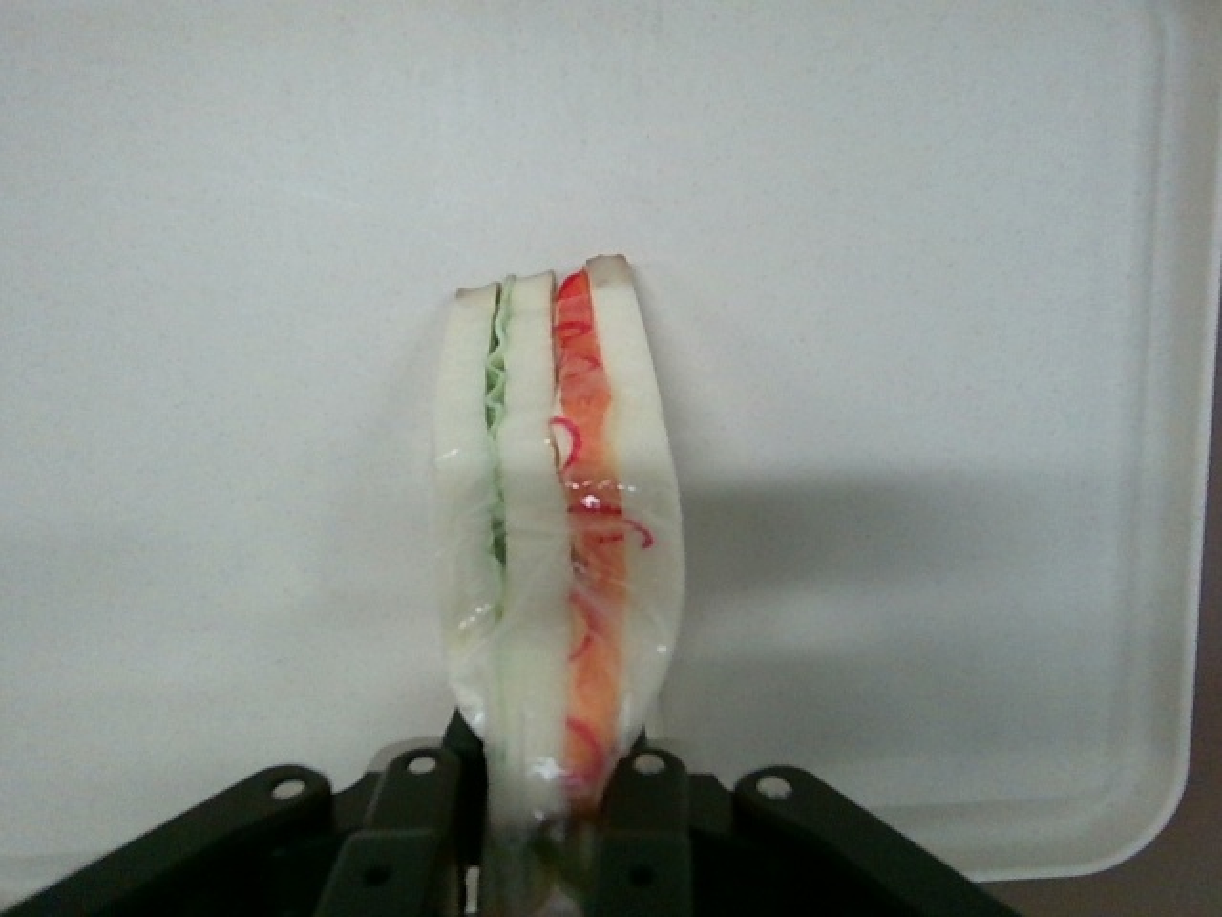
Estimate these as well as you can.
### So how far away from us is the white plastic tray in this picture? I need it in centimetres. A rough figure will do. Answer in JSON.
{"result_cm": 19}

